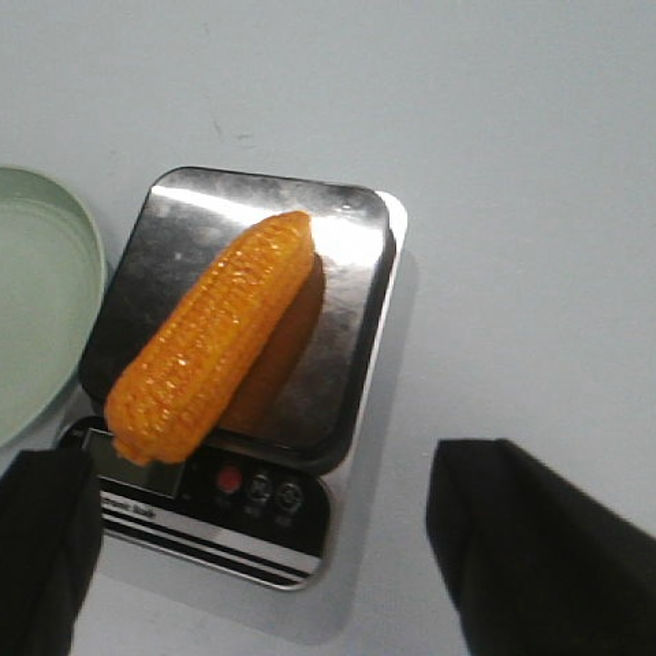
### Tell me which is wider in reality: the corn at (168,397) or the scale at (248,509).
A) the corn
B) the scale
B

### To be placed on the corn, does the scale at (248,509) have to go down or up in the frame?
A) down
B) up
B

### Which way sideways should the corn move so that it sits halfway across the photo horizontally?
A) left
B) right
B

